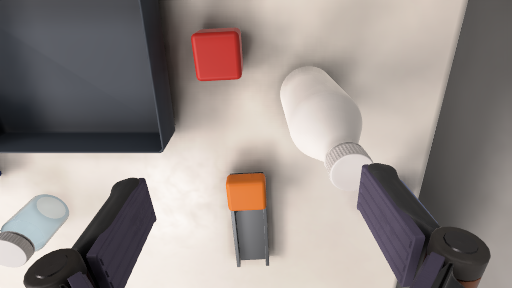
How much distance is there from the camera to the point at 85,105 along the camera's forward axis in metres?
0.384

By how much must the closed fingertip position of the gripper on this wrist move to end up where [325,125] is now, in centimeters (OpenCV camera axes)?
(5.8, -3.8, 10.5)

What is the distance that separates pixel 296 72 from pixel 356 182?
0.186m

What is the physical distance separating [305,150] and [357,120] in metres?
0.053

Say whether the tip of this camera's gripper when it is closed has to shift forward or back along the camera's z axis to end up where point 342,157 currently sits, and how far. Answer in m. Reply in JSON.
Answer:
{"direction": "forward", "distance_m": 0.065}

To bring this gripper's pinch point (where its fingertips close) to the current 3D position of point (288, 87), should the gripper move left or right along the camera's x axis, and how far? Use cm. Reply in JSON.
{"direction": "right", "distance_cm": 3.8}

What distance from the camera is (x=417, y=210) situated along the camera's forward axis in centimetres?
9.9

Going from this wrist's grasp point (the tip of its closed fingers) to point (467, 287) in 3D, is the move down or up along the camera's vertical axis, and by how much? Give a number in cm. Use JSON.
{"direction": "down", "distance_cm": 1.9}

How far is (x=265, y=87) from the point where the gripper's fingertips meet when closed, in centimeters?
26.4

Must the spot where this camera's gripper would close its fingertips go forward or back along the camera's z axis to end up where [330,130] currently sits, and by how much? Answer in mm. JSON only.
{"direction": "forward", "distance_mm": 100}

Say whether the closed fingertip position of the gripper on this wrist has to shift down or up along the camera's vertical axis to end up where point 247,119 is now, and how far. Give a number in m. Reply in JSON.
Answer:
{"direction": "up", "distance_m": 0.056}

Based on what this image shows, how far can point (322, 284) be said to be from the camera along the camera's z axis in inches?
21.87

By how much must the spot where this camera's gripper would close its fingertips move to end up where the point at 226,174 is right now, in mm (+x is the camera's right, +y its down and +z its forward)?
(-45, 24, 306)

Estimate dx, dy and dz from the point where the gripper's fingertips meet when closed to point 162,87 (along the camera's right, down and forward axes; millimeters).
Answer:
(-111, -90, 210)

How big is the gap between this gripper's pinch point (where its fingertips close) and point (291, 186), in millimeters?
325

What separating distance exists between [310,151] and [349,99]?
2.37 inches

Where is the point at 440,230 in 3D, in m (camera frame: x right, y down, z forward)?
(0.058, 0.027, 0.090)

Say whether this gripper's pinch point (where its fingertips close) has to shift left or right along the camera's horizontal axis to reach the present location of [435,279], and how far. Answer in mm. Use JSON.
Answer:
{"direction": "right", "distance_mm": 48}

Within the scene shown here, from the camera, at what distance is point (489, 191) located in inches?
29.35

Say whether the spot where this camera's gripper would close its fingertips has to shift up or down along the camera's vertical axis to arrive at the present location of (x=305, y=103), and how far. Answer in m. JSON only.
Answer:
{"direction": "up", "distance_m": 0.059}
